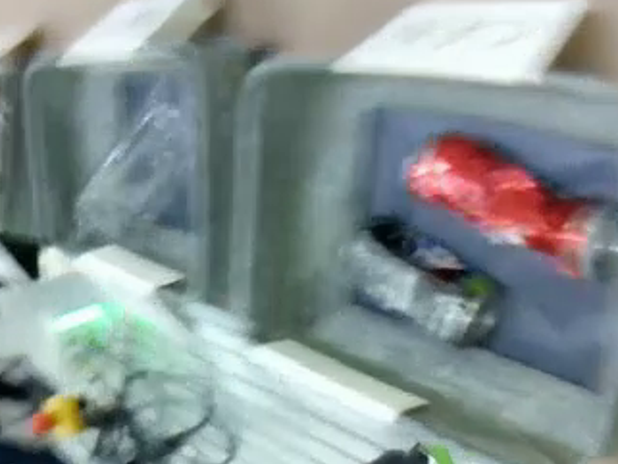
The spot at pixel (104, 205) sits 0.77 m from the camera.
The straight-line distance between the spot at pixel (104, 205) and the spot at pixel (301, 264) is 0.31 m.
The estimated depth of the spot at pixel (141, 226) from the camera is 0.76 m.
